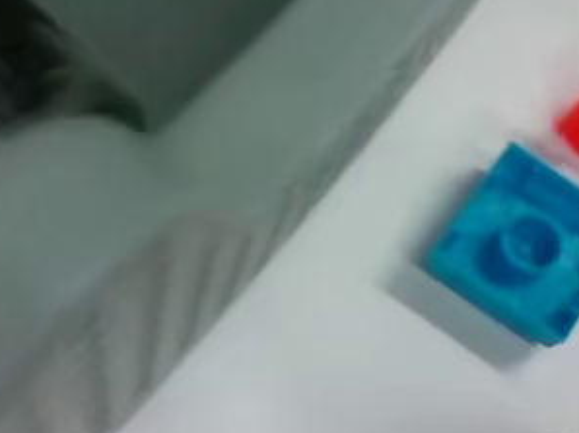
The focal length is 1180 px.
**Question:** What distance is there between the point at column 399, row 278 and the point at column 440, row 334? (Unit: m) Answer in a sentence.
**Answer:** A straight line from the point at column 399, row 278 to the point at column 440, row 334 would be 0.015 m long.

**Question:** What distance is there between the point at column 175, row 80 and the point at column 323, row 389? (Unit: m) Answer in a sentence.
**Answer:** A straight line from the point at column 175, row 80 to the point at column 323, row 389 would be 0.077 m long.

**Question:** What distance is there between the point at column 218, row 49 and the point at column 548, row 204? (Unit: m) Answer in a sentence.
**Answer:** A straight line from the point at column 218, row 49 to the point at column 548, row 204 would be 0.080 m long.

